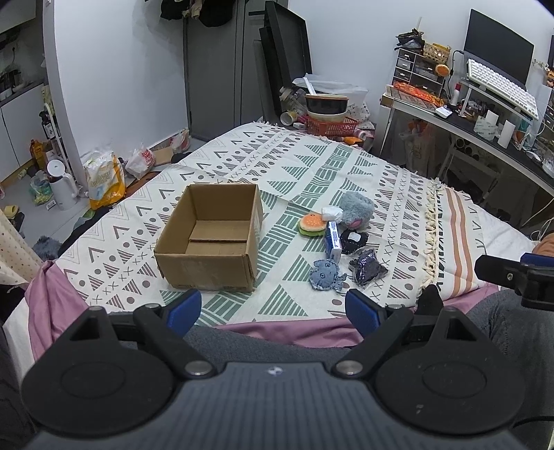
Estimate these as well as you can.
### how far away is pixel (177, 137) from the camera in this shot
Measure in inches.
64.9 in

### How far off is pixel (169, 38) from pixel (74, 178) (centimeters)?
109.8 cm

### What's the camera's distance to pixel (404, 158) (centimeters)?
112.0 cm

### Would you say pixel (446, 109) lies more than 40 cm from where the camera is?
yes

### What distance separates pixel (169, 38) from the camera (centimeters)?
122.9 cm

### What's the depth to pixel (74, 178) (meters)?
1.265 m

